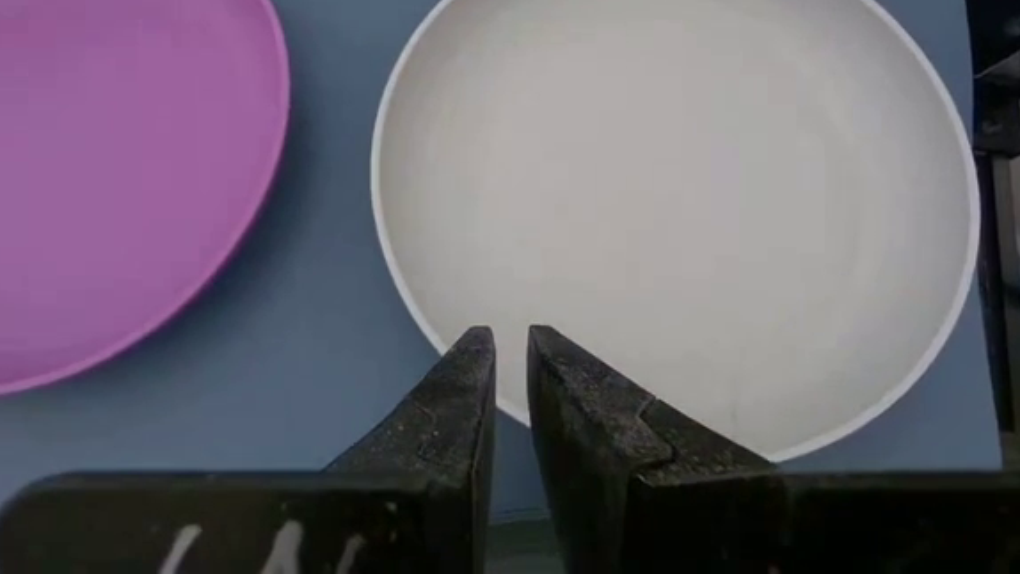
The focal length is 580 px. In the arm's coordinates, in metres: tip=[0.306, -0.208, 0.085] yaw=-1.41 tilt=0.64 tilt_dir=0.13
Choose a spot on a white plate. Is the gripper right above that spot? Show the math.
White plate: pixel (679, 183)
Going straight down, the gripper lands at: (486, 391)
Error right in the image ~ 0.069 m
Error up in the image ~ 0.072 m
Image right, in the arm's axes = (cos(yaw), sin(yaw)) = (cos(-1.41), sin(-1.41)) = (0.160, -0.987)
Image up, in the arm's axes = (-sin(yaw), cos(yaw)) = (0.987, 0.160)
Move = error right * image right + error up * image up = 0.069 * (0.160, -0.987) + 0.072 * (0.987, 0.160) = (0.082, -0.057) m
Goal = tip + move = (0.306, -0.208) + (0.082, -0.057) = (0.388, -0.265) m
Length of the move = sqrt(0.082**2 + (-0.057)**2) = 0.100 m
Lined up (within 0.02 m)? 0.100 >= 0.02, so no
